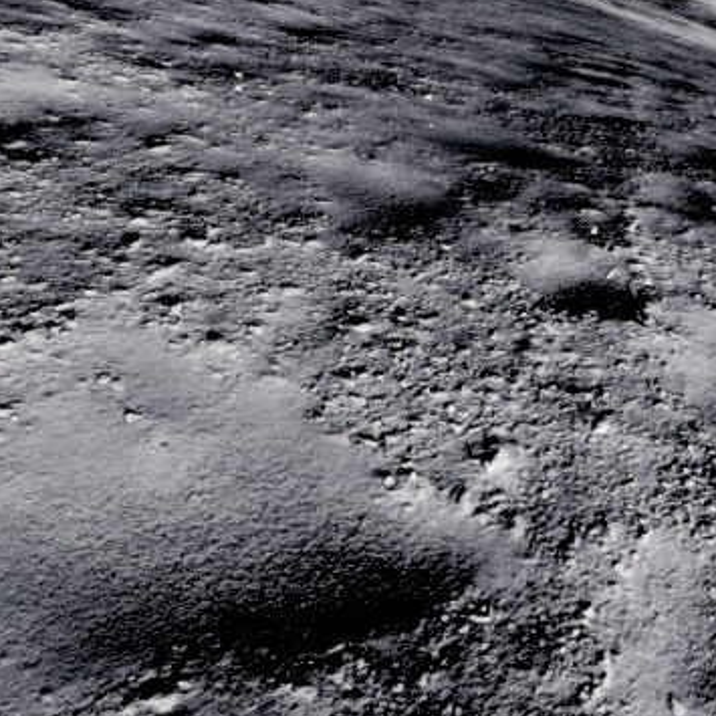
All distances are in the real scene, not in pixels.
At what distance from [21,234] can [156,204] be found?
2.17 feet

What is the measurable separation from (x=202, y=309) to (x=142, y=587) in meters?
1.28

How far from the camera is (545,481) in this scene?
2338mm

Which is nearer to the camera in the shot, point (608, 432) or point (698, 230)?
point (608, 432)

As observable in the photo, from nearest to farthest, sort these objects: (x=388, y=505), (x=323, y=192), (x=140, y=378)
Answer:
(x=388, y=505), (x=140, y=378), (x=323, y=192)

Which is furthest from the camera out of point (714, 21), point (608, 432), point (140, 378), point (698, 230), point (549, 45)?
point (714, 21)

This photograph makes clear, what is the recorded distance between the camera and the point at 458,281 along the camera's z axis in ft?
10.8

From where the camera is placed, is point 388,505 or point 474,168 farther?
point 474,168

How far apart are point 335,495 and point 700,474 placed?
60.3 inches

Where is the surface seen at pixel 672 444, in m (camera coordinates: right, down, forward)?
(1.33, 0.37, 2.65)

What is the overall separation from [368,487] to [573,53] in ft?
31.4

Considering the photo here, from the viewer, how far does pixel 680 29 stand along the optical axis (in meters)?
31.8

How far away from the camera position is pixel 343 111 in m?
4.99

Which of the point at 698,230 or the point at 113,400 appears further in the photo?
the point at 698,230

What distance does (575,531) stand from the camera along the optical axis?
7.14 ft

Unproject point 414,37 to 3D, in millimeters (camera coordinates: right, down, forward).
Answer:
(676, -3672, 8051)

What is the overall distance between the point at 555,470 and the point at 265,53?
484cm

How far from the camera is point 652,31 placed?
16610mm

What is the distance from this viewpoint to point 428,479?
223 cm

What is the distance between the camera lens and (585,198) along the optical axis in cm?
453

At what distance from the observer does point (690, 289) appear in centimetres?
376

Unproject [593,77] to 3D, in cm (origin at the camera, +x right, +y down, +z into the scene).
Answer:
(299, -347, 855)

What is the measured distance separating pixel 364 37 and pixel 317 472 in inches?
254
